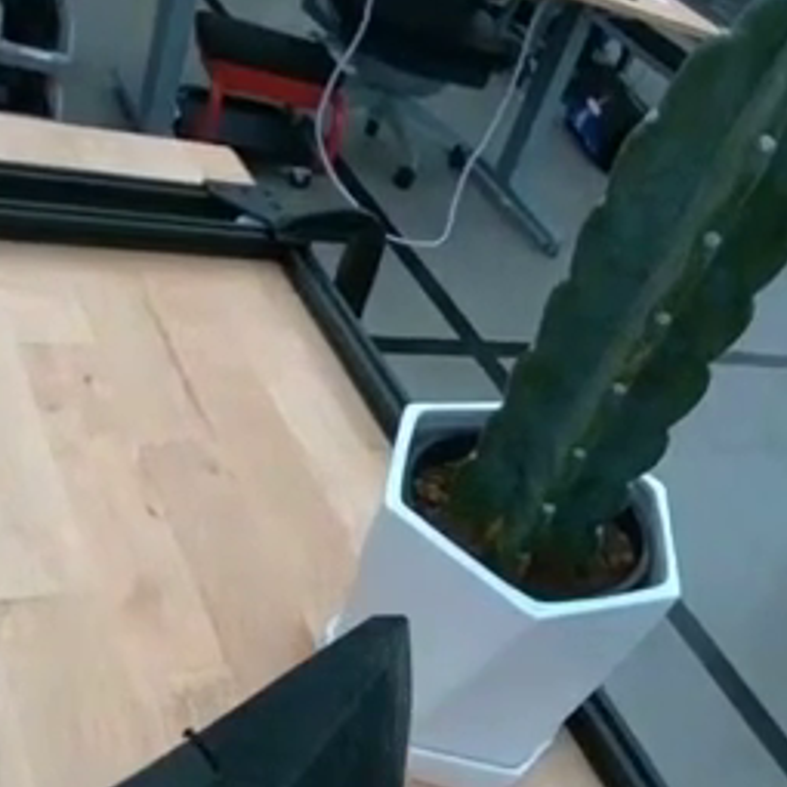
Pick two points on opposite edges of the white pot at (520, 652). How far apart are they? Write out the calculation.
Real span ≈ 11.9 cm
Opposite edges: (361, 560), (630, 651)
Span in pixels = √((630 - 361)² + (651 - 560)²) = 284 px
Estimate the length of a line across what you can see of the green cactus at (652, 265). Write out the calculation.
Real span ≈ 6.9 cm
Opposite edges: (580, 228), (750, 316)
Span in pixels = √((750 - 580)² + (316 - 228)²) = 191 px
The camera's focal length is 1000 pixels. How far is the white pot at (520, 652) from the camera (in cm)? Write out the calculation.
Distance = focal length · real span / span in pixels = 1000 · 11.9 / 284 = 41.9 cm
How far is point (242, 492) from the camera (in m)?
0.567
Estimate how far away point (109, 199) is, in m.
0.725
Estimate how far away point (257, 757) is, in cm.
7.1
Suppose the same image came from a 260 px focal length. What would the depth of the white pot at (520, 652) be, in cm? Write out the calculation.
Distance = focal length · real span / span in pixels = 260 · 11.9 / 284 = 10.9 cm
